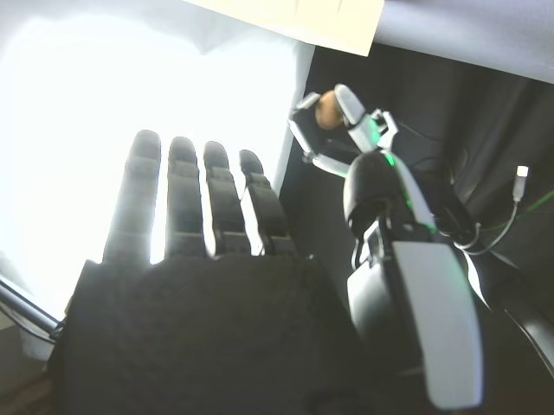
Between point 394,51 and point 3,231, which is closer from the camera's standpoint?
point 3,231

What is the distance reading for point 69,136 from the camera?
52.5cm

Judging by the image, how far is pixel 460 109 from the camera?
29.20 inches

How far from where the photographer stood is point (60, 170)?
539 mm

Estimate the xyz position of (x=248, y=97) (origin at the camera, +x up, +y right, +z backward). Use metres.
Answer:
(0.326, -0.079, -0.711)

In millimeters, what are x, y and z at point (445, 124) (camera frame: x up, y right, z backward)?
(282, 480, -774)

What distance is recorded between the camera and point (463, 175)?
31.04 inches

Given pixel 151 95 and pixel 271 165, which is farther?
pixel 271 165

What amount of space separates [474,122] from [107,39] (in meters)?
0.897

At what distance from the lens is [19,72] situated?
0.441 m

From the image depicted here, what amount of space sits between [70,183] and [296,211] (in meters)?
0.622

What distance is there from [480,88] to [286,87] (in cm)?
52.0

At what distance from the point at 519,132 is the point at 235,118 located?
2.436 ft

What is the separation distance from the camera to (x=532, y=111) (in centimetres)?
64.3

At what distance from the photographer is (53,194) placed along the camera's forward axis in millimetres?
549

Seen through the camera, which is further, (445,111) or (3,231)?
(445,111)

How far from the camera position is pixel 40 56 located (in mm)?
448

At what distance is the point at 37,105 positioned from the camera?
475mm

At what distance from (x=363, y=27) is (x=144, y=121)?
46.9 centimetres

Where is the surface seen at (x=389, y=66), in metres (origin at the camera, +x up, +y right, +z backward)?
(0.465, 0.328, -0.798)

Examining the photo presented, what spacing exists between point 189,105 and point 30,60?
0.957 feet
